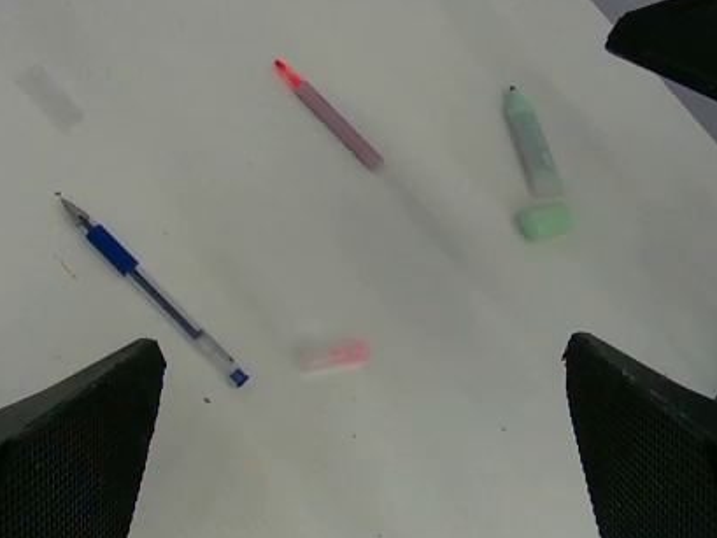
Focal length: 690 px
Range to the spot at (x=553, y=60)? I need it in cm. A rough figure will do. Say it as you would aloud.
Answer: sixty-one centimetres
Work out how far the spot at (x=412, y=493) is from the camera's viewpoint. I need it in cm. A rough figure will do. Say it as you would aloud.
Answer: thirty-seven centimetres
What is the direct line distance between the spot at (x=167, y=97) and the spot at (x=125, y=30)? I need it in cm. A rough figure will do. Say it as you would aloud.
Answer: five centimetres
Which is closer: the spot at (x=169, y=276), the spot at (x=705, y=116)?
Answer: the spot at (x=169, y=276)
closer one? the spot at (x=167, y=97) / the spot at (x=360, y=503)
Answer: the spot at (x=360, y=503)
